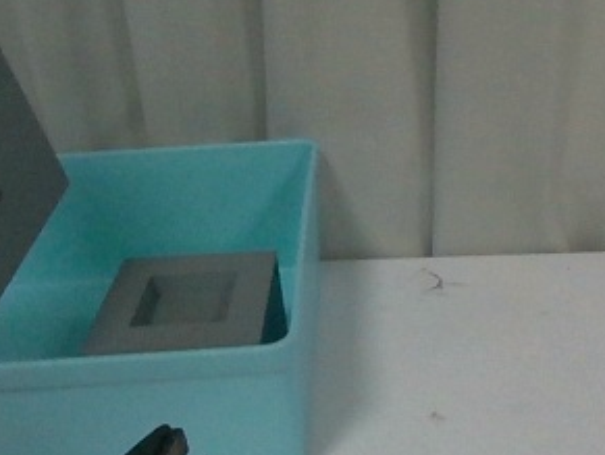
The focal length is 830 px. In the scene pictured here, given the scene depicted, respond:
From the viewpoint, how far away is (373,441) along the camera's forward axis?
1.501 feet

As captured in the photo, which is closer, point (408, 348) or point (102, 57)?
point (408, 348)

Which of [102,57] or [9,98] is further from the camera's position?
[102,57]

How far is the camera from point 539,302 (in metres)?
0.551

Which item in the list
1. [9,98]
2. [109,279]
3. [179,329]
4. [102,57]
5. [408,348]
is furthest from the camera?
[109,279]

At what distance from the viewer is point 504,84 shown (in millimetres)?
528

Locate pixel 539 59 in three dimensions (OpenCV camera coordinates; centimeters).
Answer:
(15.1, -10.8, 51.5)

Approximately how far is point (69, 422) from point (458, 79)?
0.307 meters

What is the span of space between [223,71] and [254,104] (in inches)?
1.25

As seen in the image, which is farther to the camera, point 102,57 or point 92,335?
point 102,57

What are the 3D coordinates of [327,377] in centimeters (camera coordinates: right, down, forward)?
(1.6, 9.2, 51.0)

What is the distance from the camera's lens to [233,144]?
1.882 feet

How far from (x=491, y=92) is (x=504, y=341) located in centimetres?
16.3

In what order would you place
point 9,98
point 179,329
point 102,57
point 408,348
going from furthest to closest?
point 102,57 → point 408,348 → point 179,329 → point 9,98

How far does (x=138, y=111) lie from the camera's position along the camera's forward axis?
595 millimetres

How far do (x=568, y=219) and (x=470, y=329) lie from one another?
0.415ft

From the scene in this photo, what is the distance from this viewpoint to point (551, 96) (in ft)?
1.738

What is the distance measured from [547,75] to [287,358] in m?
0.267

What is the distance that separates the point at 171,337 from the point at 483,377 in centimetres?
19.0

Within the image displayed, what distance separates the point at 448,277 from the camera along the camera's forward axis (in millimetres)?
590

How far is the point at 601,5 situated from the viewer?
1.647 feet

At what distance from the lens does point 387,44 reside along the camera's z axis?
53.4cm

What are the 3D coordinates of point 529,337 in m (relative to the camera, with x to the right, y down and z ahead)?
(0.146, 0.071, 0.521)
